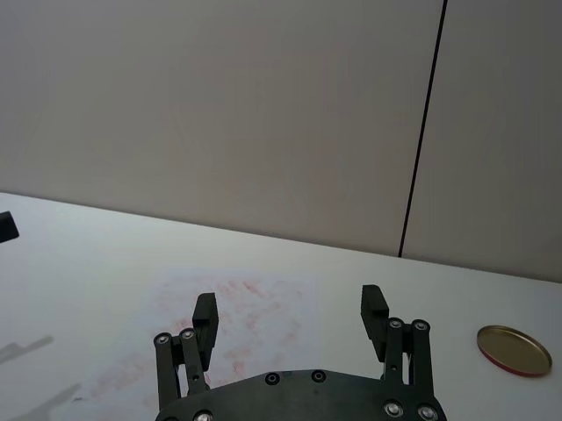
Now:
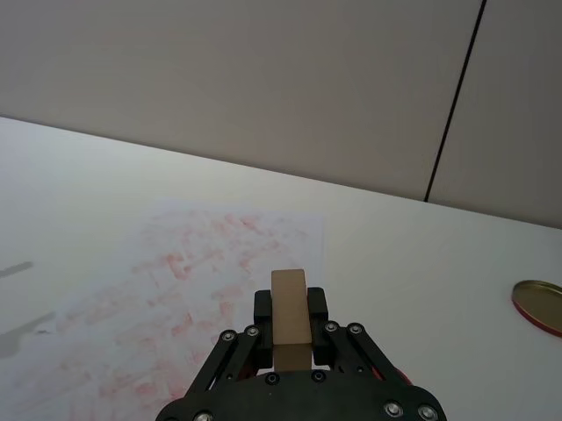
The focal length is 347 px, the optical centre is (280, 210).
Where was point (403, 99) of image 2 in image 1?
[375, 174]
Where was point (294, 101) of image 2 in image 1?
[283, 176]
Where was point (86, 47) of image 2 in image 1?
[95, 131]
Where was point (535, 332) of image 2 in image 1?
[498, 371]
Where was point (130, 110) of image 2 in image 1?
[133, 184]
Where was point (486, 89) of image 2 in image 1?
[441, 167]
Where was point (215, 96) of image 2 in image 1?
[213, 172]
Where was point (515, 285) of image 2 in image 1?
[479, 330]
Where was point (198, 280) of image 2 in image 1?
hidden
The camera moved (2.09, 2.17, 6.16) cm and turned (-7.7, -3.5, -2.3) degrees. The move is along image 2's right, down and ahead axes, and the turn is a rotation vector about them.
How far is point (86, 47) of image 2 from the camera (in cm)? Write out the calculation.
Match in image 1: (95, 131)
Lens distortion: small
With the camera's turn undone = (95, 131) rotated by (7.7, 3.5, 2.3) degrees = (119, 76)
Shift in x = 119 - 86 = 33 px
Pixels from centre = 119 - 280 = -161 px
Depth = (focal length * move right - pixels from centre * move ahead) / shift = (347 * 2.09 - (-161) * 6.16) / 33 = (725.23 - (-991.76)) / 33 = 1716.99 / 33 = 52.0 cm
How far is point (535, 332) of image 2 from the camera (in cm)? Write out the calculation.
Match in image 1: (498, 371)
Lens distortion: small
With the camera's turn undone = (498, 371) rotated by (7.7, 3.5, 2.3) degrees = (510, 331)
Shift in x = 510 - 535 = -25 px
Pixels from centre = 510 - 280 = 230 px
Depth = (focal length * move right - pixels from centre * move ahead) / shift = (347 * 2.09 - 230 * 6.16) / (-25) = (725.23 - 1416.8) / (-25) = -691.57 / (-25) = 27.7 cm
